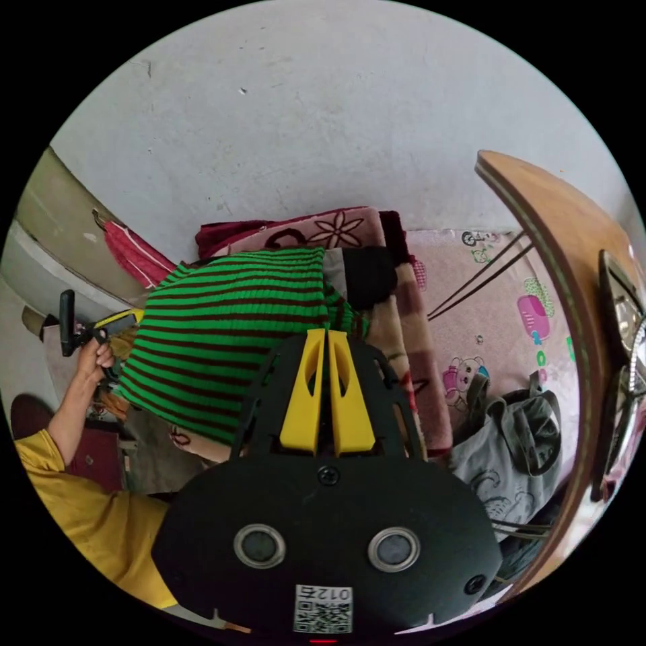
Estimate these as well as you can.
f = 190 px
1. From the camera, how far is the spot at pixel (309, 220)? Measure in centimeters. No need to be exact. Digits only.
46
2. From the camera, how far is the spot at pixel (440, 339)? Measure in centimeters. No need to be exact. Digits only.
52
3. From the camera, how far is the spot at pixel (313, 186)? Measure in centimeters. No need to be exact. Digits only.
44
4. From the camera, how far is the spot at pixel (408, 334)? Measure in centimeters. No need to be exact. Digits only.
36
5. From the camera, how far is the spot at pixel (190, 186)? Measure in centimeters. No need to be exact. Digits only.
36
